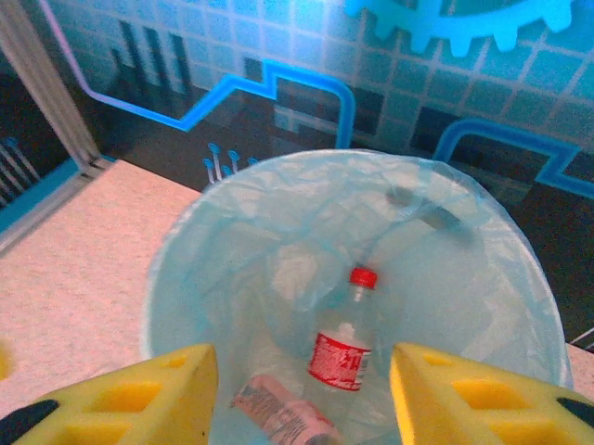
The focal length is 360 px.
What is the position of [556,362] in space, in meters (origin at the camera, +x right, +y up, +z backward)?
(0.146, -0.077, -0.204)

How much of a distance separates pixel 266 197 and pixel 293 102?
180 mm

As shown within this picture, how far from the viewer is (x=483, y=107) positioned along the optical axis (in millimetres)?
345

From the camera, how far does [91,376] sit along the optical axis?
18.85 inches

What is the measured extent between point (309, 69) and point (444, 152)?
175 millimetres

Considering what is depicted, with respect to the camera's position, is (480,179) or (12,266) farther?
(12,266)

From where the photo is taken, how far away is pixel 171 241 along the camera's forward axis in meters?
0.250

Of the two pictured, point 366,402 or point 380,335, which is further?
point 366,402

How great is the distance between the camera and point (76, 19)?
0.512 metres

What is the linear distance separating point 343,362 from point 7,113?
68.2 centimetres

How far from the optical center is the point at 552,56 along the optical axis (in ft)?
0.958

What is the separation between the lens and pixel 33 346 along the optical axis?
50.2 cm

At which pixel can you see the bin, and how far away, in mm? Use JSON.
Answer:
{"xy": [176, 278], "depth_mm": 246}

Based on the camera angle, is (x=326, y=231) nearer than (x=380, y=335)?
Yes

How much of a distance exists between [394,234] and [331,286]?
89mm

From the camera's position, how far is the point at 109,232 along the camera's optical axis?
62.5cm

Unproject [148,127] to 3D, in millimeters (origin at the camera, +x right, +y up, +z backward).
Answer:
(-257, 169, -619)

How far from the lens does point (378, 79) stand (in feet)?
1.225
